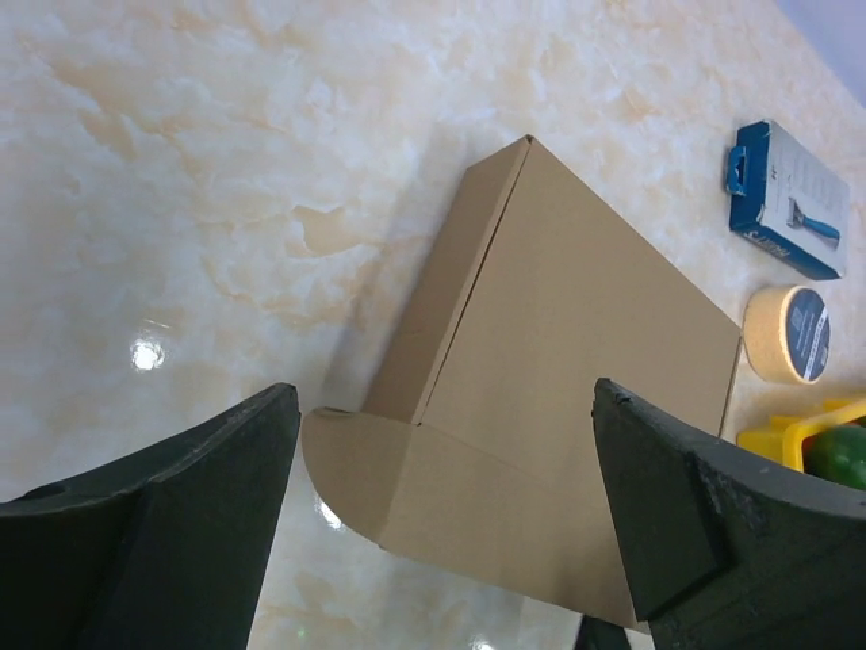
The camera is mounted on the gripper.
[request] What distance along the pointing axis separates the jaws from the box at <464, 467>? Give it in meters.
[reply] 0.037 meters
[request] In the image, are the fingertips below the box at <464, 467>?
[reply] no
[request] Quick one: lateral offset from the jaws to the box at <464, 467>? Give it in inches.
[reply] 0.4 inches right
